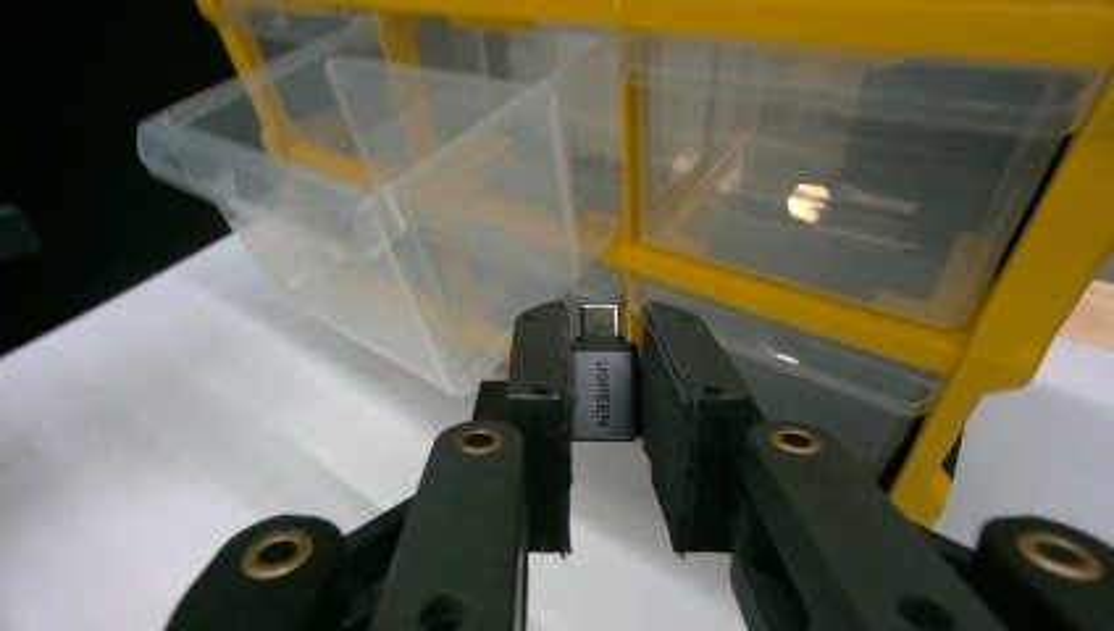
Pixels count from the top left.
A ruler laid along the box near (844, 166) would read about 11.3 centimetres.
